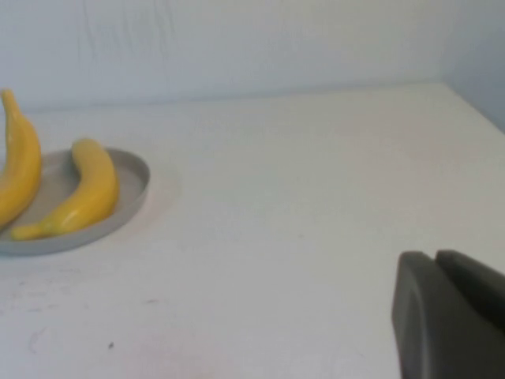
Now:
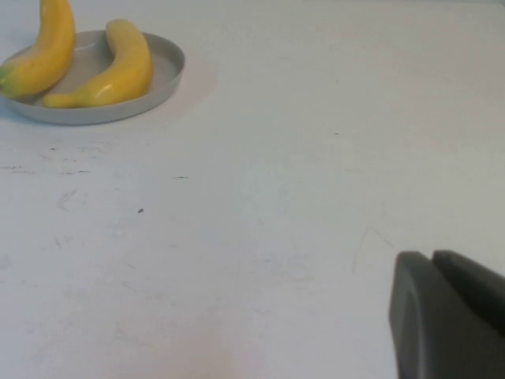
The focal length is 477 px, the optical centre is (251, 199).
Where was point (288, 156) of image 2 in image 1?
[256, 264]
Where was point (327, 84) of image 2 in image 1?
[288, 182]
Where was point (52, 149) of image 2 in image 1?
[20, 283]
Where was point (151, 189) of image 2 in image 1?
[121, 317]
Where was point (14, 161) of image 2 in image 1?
out of view
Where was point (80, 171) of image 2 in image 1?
[48, 305]
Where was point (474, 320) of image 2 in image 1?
on the gripper
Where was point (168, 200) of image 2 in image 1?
[139, 329]
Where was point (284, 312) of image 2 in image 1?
out of view
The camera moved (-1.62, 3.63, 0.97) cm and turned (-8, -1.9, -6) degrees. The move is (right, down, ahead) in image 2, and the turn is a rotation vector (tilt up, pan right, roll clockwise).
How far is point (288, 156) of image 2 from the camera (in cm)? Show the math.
Match in image 1: (256, 264)
Lens distortion: small
With the camera's turn undone = (256, 264) rotated by (8, 1.9, 6) degrees = (268, 198)
Parallax in y = 198 - 156 = 42 px
Pixels from centre = 198 - 199 = -1 px
Depth = (focal length · move down - pixels from centre · move ahead) / parallax = (477 · 3.63 - (-1) · 0.97) / 42 = (1731.51 - (-0.97)) / 42 = 1732.48 / 42 = 41.2 cm
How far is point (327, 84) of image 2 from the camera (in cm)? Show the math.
Match in image 1: (288, 182)
Lens distortion: small
With the camera's turn undone = (288, 182) rotated by (8, 1.9, 6) degrees = (310, 119)
Parallax in y = 119 - 84 = 35 px
Pixels from centre = 119 - 199 = -80 px
Depth = (focal length · move down - pixels from centre · move ahead) / parallax = (477 · 3.63 - (-80) · 0.97) / 35 = (1731.51 - (-77.6)) / 35 = 1809.11 / 35 = 51.7 cm
